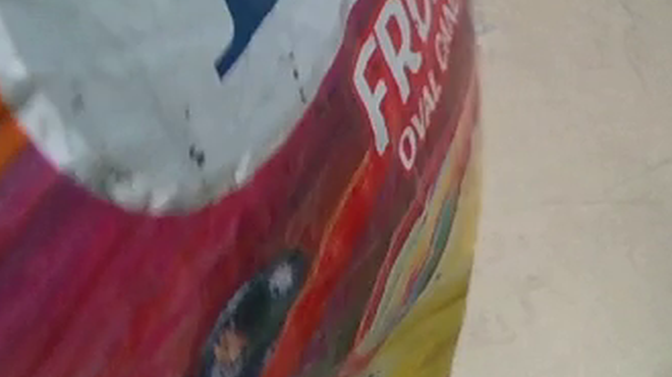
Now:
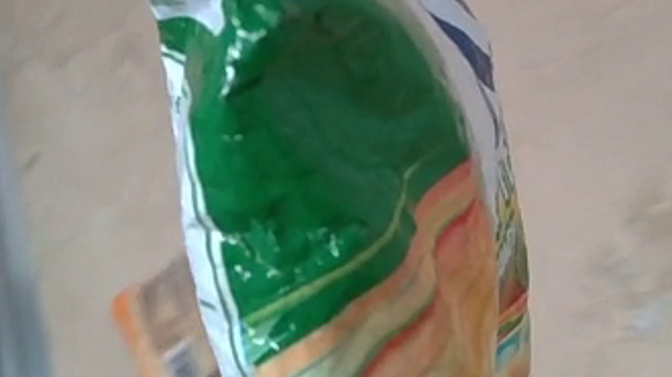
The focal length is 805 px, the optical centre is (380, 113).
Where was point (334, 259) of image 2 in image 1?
moved
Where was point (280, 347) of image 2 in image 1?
moved
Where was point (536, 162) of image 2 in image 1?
[544, 310]
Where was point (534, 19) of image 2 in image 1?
[568, 149]
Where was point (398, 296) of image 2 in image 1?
moved
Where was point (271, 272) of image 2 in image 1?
moved
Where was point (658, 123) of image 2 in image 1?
out of view
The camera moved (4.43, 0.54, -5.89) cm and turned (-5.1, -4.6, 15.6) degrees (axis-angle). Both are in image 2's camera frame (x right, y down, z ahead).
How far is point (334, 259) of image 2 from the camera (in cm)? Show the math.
In image 1: it moved, so can't triangulate
Depth by eye ≈ 5.9 cm
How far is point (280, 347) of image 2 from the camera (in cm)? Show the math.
In image 1: it moved, so can't triangulate
Depth by eye ≈ 5.8 cm
